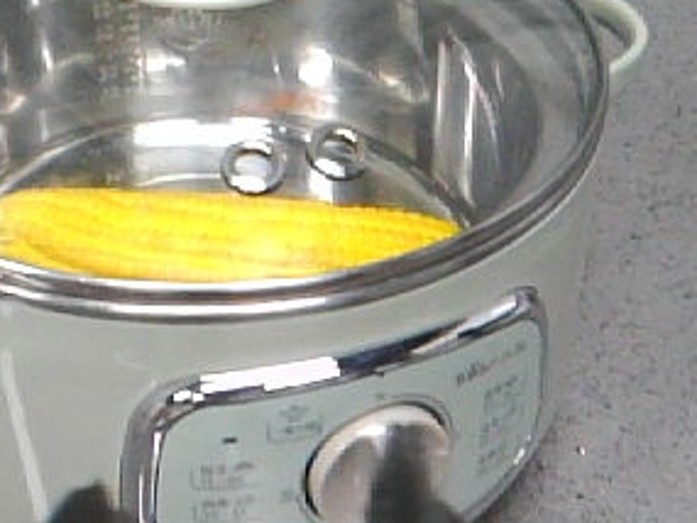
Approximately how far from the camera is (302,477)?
0.30m

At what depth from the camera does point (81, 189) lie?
1.220ft

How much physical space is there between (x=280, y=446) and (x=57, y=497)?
6.5 cm

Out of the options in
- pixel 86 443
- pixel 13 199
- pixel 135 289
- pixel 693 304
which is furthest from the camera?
pixel 693 304

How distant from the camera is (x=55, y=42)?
42.8 centimetres

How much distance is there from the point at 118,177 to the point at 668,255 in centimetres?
23.5

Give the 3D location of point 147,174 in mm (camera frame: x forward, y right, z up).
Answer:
(442, -74, 32)

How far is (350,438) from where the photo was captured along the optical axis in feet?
0.95

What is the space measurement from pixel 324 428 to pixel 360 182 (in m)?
0.17

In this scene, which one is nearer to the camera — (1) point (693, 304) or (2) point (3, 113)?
(2) point (3, 113)

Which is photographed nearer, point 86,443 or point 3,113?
point 86,443

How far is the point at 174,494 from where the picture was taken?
0.29 m

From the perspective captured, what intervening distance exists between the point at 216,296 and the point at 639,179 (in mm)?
334

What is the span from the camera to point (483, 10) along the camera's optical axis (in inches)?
15.71

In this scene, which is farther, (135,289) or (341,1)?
(341,1)

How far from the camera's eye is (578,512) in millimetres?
404

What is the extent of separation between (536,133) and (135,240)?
121mm

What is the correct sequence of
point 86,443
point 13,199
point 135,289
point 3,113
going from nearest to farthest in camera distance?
point 135,289
point 86,443
point 13,199
point 3,113

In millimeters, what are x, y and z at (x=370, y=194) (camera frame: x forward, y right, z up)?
(436, 8, 24)

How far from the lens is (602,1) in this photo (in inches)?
16.45

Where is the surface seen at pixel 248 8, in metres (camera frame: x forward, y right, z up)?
(0.324, -0.027, 0.068)

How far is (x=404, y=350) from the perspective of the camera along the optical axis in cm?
29.1

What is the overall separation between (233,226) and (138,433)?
92 mm
